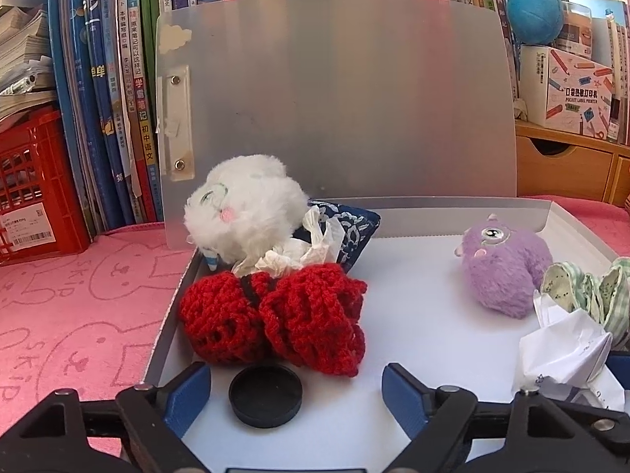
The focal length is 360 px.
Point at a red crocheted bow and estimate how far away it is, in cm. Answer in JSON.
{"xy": [274, 318], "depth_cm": 15.4}
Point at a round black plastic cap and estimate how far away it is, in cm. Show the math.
Position in the image: (266, 396)
Endpoints: (230, 403), (302, 389)
Size in the image = sqrt((302 - 230)^2 + (403 - 389)^2) = 73 px
Actual size: about 3.4 cm
Distance from the camera = focal length * actual size / size in the image = 360 * 3.4 / 73 = 16.8 cm
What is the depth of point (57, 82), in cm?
22.5
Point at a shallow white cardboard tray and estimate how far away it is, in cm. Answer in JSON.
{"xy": [427, 303], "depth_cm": 21.2}
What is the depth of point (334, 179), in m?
0.29
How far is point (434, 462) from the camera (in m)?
0.06
